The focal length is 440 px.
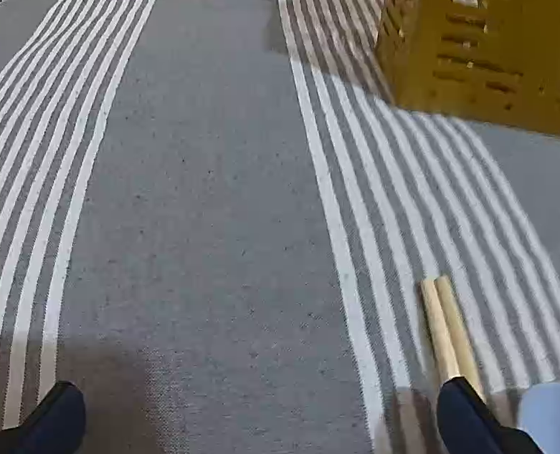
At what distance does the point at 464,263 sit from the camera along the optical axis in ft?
0.489

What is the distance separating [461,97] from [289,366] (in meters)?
0.166

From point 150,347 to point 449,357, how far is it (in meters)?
0.090

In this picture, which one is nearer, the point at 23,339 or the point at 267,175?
the point at 23,339

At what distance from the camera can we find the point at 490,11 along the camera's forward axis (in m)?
0.173

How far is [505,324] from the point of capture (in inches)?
5.24

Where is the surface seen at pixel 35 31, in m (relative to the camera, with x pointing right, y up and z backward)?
(-0.177, 0.149, -0.269)

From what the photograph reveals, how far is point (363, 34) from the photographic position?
270 mm

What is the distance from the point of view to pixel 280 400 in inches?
4.51

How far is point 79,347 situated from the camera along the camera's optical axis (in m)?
0.120

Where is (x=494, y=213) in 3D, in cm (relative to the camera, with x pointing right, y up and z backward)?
(8.8, 0.7, -16.7)

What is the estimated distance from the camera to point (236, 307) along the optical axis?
0.133 m

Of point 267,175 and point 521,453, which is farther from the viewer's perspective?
point 267,175

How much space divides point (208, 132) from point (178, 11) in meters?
0.150

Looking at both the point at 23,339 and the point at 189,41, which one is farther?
the point at 189,41

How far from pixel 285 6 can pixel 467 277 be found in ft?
0.777

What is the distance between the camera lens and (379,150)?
0.188 m

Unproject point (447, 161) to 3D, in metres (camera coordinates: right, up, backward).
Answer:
(0.074, 0.030, -0.187)

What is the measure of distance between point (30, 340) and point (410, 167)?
0.159m

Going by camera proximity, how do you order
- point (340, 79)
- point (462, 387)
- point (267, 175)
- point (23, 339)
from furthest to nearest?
1. point (340, 79)
2. point (267, 175)
3. point (23, 339)
4. point (462, 387)

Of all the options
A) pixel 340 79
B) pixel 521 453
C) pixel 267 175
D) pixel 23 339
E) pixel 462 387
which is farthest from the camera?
pixel 340 79

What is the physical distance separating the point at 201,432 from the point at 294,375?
31mm

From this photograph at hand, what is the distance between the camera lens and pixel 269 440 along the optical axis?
107 mm
